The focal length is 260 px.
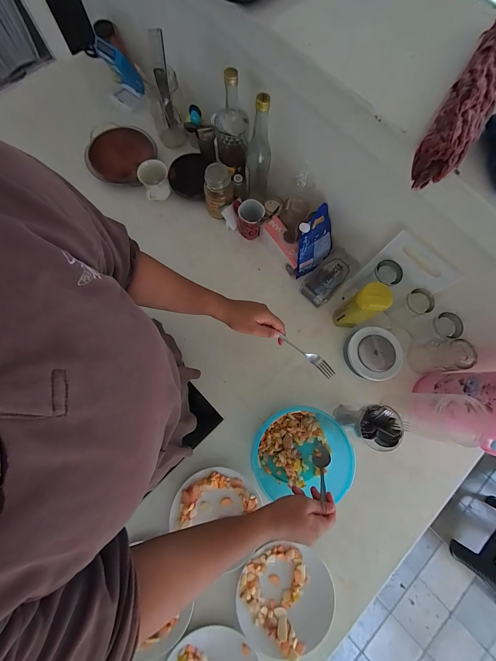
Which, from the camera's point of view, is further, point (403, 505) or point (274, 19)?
point (403, 505)

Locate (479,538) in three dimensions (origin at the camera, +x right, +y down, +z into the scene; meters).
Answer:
(1.081, 0.972, 1.209)

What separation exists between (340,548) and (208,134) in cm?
106.1

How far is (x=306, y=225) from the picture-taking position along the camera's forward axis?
0.56m

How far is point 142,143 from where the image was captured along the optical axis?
738 mm

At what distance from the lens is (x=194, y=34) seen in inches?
21.18

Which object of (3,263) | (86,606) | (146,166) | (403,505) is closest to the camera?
(3,263)

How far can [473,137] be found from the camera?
0.33 metres

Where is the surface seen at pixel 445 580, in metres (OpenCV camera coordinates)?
(0.921, 1.166, 1.206)

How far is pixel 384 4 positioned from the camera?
437mm

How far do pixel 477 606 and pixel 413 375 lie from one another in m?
1.41

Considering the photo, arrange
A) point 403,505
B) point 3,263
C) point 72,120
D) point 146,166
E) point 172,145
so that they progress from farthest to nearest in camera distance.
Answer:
point 72,120 > point 172,145 > point 146,166 > point 403,505 > point 3,263

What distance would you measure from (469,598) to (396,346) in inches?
57.88

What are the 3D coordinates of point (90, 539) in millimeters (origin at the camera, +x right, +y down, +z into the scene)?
(-129, 171, 211)

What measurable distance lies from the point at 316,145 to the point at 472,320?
0.48 metres

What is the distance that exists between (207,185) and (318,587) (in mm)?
937

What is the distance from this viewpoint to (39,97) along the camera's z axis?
1405 millimetres

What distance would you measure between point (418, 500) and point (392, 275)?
52.3cm

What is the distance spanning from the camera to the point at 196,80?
25.63 inches

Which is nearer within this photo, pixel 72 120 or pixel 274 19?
pixel 274 19

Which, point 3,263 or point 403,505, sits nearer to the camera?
point 3,263

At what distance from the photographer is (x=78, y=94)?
1.46 m

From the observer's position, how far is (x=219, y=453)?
0.62 m
